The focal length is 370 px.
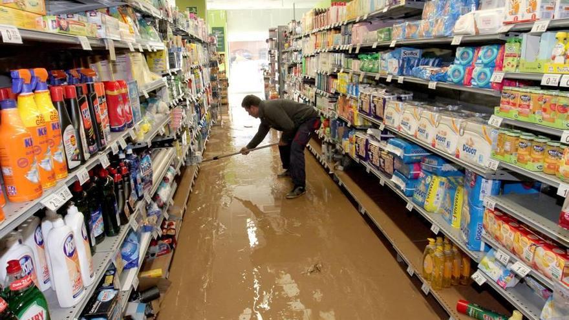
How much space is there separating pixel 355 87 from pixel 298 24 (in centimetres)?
538

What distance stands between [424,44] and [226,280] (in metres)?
2.94

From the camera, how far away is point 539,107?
1.85 m

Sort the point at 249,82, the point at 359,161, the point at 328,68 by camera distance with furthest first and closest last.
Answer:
the point at 249,82 → the point at 328,68 → the point at 359,161

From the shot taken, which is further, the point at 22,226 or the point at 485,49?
the point at 485,49

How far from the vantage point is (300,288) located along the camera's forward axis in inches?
119

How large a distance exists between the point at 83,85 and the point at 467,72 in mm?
2317

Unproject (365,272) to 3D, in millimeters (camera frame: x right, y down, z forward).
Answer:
(702, 982, 3213)

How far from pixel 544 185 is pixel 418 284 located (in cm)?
121

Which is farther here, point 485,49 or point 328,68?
point 328,68

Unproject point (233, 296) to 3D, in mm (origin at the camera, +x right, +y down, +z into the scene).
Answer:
(-410, 1088, 2938)

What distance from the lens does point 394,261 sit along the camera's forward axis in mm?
3365

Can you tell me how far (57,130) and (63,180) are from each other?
209 mm

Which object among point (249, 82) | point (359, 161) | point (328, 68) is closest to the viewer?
point (359, 161)

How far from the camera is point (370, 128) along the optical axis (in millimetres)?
4176

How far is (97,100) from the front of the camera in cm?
203

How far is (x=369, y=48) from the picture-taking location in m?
4.70

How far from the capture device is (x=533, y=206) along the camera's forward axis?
2.14 meters

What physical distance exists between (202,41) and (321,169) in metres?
4.28

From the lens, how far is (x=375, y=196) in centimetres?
441

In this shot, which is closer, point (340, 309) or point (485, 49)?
point (485, 49)

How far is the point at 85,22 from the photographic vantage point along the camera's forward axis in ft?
6.35

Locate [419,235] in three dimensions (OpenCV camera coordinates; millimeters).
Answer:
(1279, 714, 3477)
